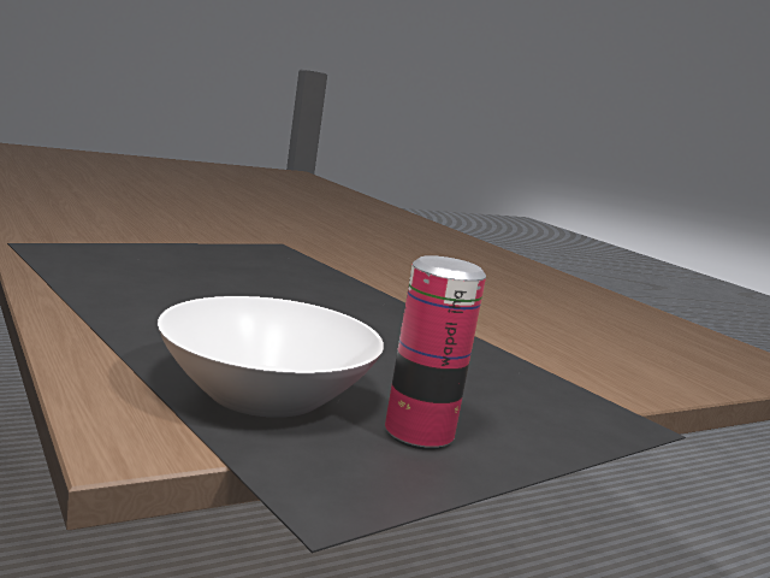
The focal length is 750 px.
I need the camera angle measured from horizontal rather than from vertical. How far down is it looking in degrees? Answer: 14
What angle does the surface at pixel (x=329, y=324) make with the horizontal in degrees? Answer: 60
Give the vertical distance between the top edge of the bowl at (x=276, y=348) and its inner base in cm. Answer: 4.8
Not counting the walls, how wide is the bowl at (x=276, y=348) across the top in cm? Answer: 16.8
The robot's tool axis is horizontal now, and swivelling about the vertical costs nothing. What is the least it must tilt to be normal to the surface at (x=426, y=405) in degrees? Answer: 0
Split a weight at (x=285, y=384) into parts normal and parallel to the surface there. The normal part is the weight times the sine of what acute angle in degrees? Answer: 30
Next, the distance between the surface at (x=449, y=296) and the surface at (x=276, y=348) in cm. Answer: 20.2
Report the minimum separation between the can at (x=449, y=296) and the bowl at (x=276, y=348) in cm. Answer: 1.4
